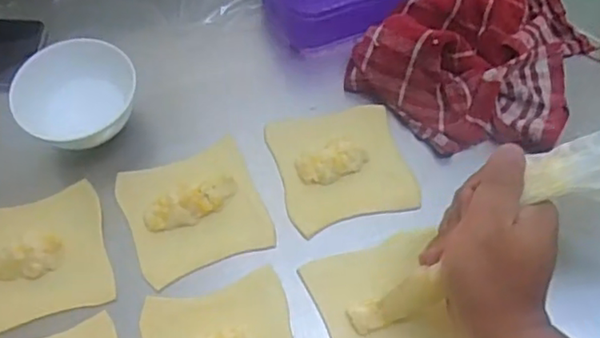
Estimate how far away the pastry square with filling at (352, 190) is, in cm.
51.7
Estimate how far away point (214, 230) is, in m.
0.487
